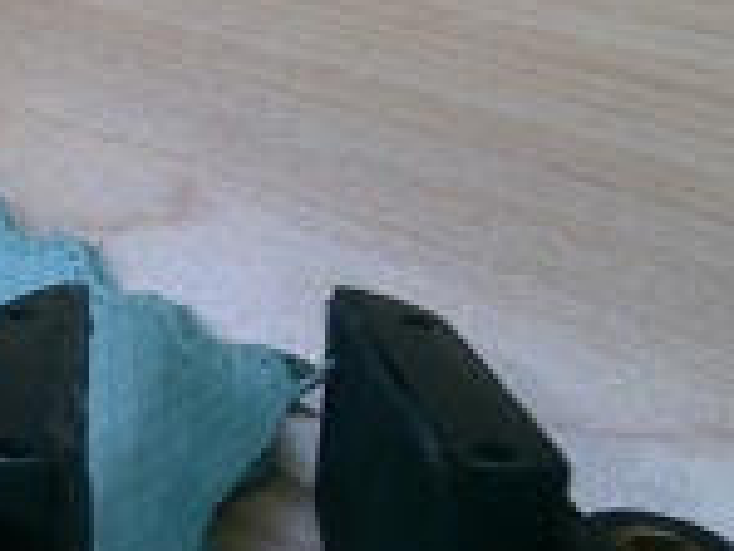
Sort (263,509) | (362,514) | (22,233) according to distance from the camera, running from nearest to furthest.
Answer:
(362,514) → (263,509) → (22,233)

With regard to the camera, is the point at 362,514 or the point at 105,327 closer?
the point at 362,514

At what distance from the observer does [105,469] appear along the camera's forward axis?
9.6 cm

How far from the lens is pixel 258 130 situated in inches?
5.27

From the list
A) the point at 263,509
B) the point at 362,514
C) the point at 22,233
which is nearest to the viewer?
the point at 362,514

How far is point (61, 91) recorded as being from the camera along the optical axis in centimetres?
13.7

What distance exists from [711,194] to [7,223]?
0.262ft

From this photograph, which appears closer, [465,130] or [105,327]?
[105,327]

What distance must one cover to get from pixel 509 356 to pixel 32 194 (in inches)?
2.37

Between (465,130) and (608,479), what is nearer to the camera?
(608,479)

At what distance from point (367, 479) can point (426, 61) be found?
0.226 feet

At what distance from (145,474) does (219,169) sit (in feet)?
0.156

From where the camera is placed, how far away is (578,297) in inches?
4.85

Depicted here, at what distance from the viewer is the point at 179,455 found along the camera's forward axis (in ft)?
0.318

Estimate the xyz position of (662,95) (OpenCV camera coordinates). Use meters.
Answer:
(0.033, -0.020, 0.136)

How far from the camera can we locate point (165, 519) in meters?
0.099

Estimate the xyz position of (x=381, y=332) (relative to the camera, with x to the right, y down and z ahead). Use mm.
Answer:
(1, 5, 88)

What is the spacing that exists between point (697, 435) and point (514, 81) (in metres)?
0.047

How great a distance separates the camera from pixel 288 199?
129mm

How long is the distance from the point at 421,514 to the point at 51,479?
0.083 ft

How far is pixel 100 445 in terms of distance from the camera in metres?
0.096

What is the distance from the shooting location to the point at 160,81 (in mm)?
138

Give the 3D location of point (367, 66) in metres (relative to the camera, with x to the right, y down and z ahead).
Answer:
(-0.001, -0.026, 0.139)
